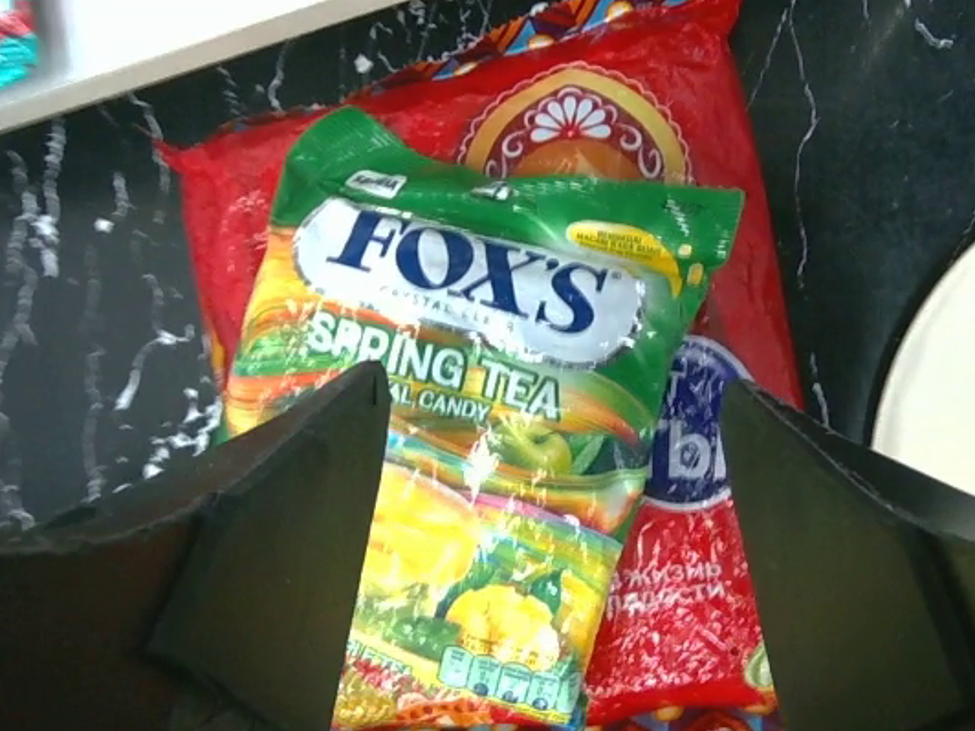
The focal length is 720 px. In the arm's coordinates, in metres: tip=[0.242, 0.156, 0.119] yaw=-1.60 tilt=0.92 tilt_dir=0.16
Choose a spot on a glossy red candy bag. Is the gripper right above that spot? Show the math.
Glossy red candy bag: pixel (613, 83)
Where the gripper would land: (587, 380)
Gap right in the picture ≈ 0.003 m
Gap up in the picture ≈ 0.086 m
Picture right, in the arm's axes = (cos(yaw), sin(yaw)) = (cos(-1.60), sin(-1.60)) = (-0.029, -1.000)
Picture up, in the arm's axes = (-sin(yaw), cos(yaw)) = (1.000, -0.029)
Move = gap right · picture right + gap up · picture up = 0.003 · (-0.029, -1.000) + 0.086 · (1.000, -0.029) = (0.086, -0.005) m
Goal = tip + move = (0.242, 0.156) + (0.086, -0.005) = (0.328, 0.151) m
Distance to move = √(0.086² + (-0.005)²) = 0.086 m
Lined up (within 0.02 m)? 0.086 ≥ 0.02, so no
